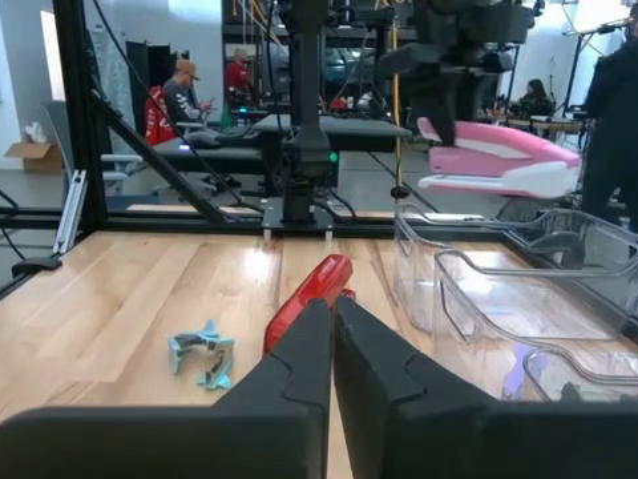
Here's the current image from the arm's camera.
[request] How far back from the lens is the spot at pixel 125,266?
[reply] 60.6 centimeters
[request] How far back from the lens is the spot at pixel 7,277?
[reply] 57.7 centimeters
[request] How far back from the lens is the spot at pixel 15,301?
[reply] 49.2 centimeters
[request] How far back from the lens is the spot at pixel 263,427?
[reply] 3.4 centimeters
